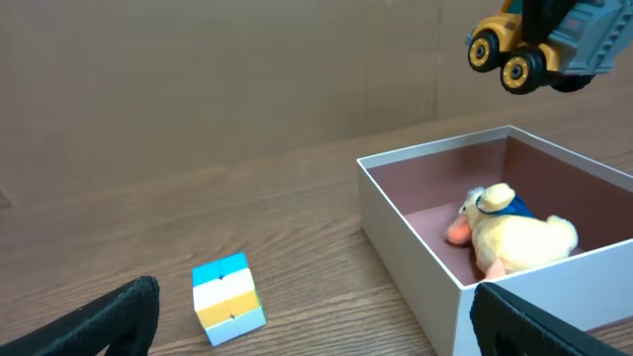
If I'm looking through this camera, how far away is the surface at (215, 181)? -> about 553 millimetres
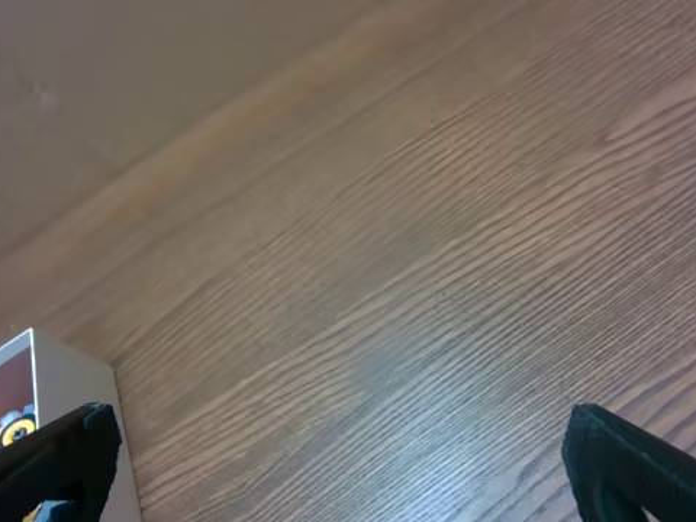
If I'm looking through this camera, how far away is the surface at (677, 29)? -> about 427 millimetres
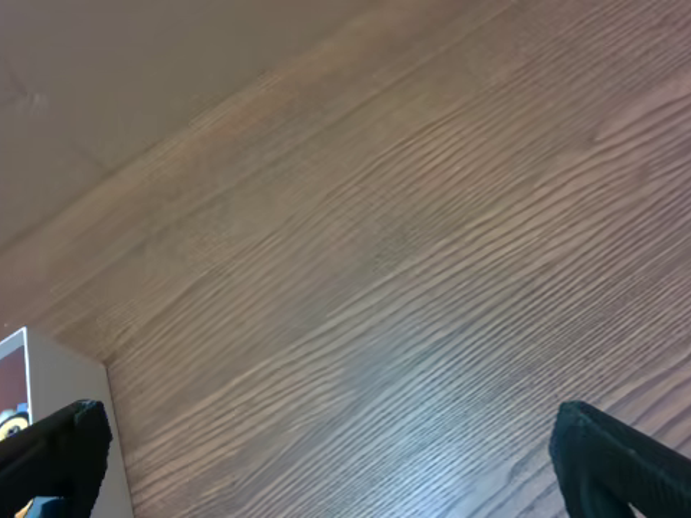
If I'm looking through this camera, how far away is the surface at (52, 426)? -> about 79 millimetres
